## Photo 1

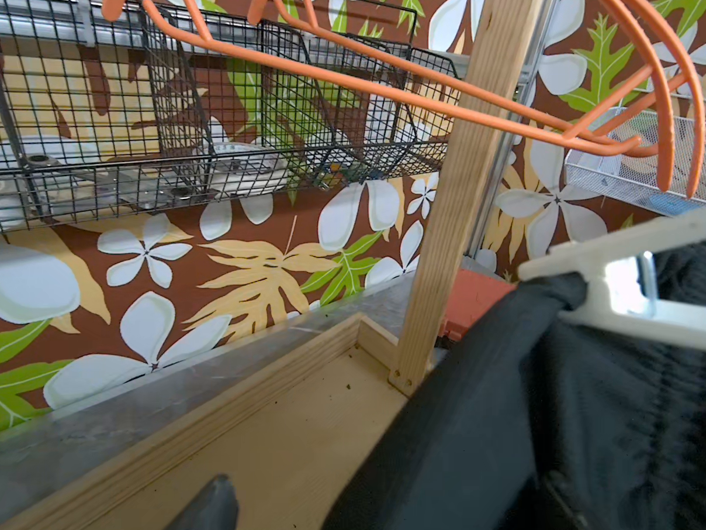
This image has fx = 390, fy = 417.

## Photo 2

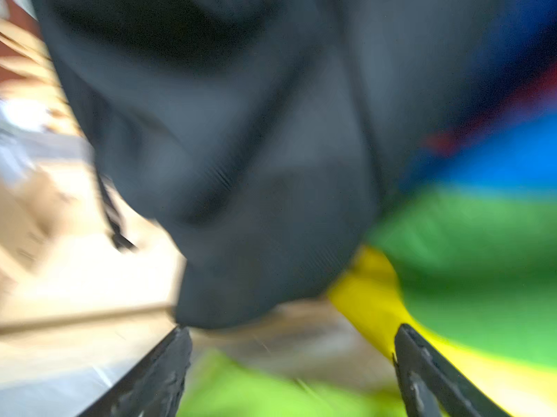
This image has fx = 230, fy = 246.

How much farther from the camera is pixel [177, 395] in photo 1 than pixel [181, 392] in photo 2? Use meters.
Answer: 0.427 m
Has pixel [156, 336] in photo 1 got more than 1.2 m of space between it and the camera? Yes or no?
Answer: no
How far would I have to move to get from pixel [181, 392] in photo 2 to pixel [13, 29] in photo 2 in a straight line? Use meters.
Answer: ~0.582 m
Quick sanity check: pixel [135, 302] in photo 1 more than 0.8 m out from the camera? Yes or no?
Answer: no
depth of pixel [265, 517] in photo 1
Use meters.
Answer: ~0.403 m
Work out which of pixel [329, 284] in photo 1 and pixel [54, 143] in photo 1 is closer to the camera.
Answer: pixel [54, 143] in photo 1
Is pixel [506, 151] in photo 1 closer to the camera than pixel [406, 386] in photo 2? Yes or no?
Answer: no
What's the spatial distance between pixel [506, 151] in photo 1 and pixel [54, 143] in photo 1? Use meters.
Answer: ~0.788 m
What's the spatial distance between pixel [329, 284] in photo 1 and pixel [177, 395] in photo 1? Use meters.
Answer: ~0.301 m
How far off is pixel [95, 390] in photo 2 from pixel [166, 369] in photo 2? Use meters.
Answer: ~0.207 m
